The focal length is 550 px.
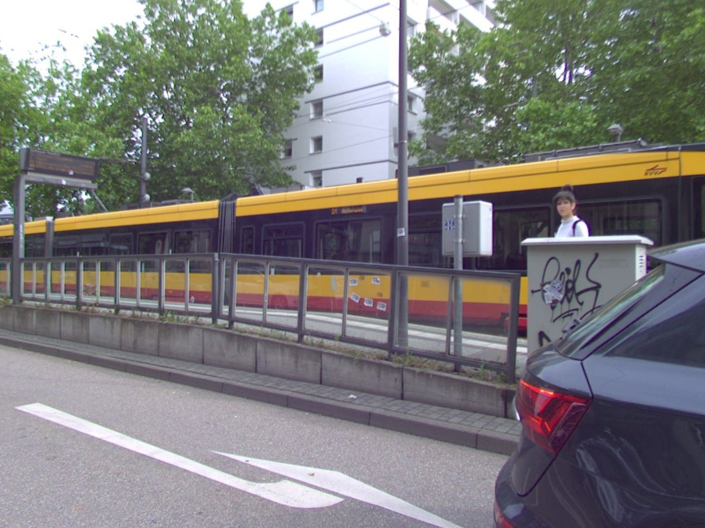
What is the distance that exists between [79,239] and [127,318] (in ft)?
47.4

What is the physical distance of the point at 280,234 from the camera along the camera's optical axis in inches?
680

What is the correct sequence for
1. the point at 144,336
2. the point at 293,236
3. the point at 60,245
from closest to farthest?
the point at 144,336 < the point at 293,236 < the point at 60,245

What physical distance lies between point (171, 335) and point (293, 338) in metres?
2.07

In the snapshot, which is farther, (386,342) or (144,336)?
(144,336)

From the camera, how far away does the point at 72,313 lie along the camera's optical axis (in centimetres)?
904

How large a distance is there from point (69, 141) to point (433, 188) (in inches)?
1282

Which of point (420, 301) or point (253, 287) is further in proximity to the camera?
point (253, 287)

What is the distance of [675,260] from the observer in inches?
88.1

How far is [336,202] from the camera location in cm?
1330

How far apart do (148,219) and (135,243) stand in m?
5.16

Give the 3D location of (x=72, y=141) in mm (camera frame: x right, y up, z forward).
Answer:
(-17686, 7567, 33312)

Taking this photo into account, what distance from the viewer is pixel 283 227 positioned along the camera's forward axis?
14.4m

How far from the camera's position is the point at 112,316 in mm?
8379

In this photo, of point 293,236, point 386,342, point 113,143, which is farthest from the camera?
point 113,143

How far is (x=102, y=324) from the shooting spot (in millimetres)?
8507

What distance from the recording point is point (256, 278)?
48.1 ft

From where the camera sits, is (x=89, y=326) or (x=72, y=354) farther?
(x=89, y=326)

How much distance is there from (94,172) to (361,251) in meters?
7.21

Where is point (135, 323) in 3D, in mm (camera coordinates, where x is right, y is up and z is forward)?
(-3240, -866, 7976)

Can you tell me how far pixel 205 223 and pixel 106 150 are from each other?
21181mm

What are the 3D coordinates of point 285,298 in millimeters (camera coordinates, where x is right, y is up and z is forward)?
(-1727, -865, 14114)

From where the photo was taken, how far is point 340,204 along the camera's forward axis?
13218mm
